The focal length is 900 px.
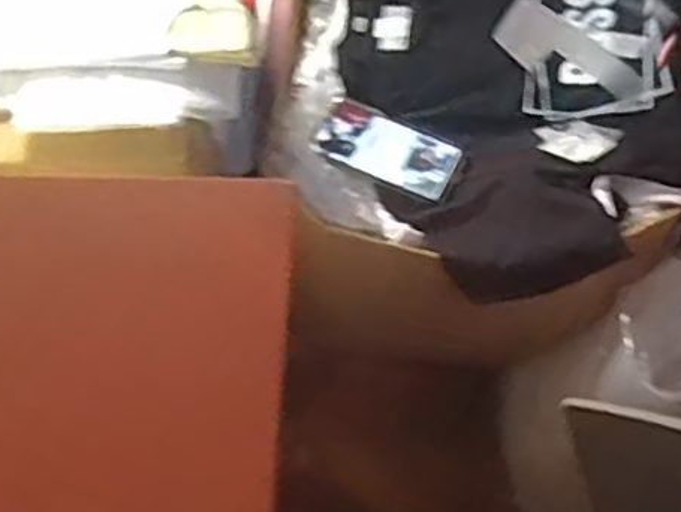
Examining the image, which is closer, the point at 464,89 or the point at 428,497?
the point at 464,89

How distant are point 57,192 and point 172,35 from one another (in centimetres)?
40.3

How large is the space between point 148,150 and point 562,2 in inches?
22.38

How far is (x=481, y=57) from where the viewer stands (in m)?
1.098

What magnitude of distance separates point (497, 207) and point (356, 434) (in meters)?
0.524

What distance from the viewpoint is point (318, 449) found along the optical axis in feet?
4.392

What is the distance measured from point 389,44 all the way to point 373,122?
0.119m

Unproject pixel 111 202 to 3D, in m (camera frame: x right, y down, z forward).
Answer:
(-0.129, -0.030, 0.521)

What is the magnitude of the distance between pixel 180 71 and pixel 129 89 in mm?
52

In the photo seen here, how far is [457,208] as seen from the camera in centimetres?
98.3

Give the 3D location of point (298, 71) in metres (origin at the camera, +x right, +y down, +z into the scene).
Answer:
(-0.050, -0.227, 1.117)

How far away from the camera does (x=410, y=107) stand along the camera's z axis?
111.2 cm

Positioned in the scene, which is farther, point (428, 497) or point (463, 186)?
point (428, 497)

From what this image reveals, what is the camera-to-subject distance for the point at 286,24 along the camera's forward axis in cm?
114.4

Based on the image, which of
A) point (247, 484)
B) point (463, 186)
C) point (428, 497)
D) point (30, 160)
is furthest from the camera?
point (428, 497)

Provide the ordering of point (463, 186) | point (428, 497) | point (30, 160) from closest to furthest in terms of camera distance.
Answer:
1. point (30, 160)
2. point (463, 186)
3. point (428, 497)

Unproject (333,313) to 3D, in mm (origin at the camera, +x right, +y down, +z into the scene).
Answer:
(-9, 80, 1239)

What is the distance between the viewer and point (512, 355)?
123.9 cm

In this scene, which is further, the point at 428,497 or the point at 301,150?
the point at 428,497

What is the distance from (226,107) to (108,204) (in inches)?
15.41

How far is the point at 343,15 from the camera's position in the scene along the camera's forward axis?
1149 mm

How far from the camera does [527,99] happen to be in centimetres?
107.3

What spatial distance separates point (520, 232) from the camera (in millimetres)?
939
